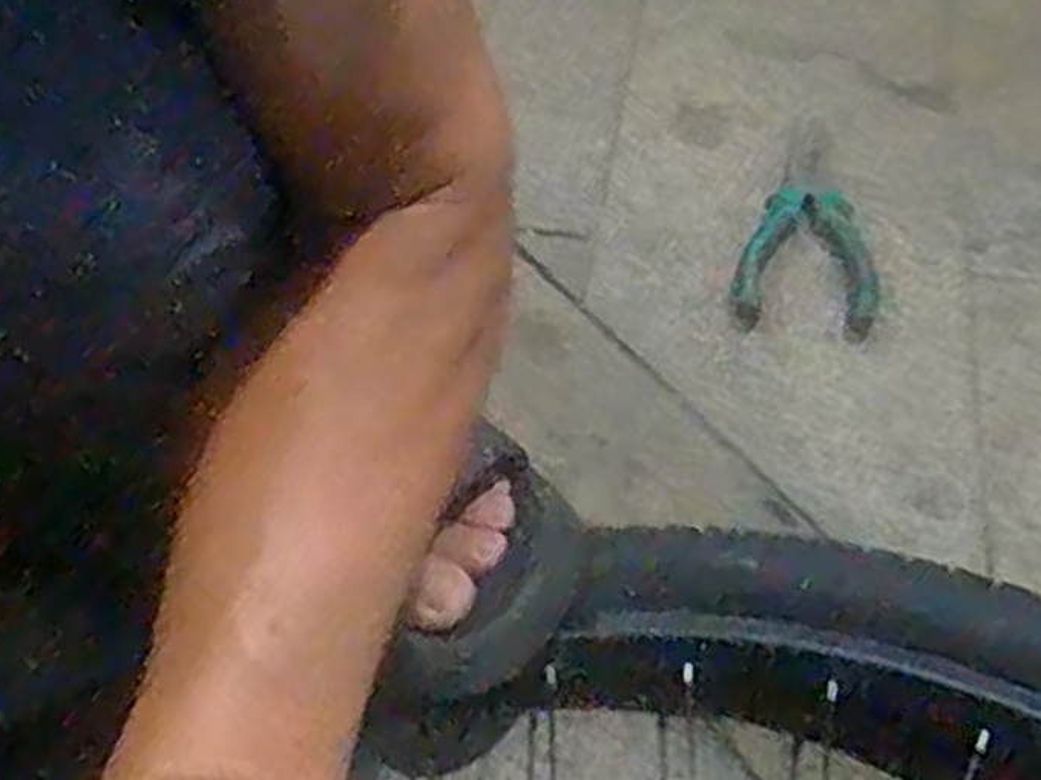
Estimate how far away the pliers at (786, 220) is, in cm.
63.9
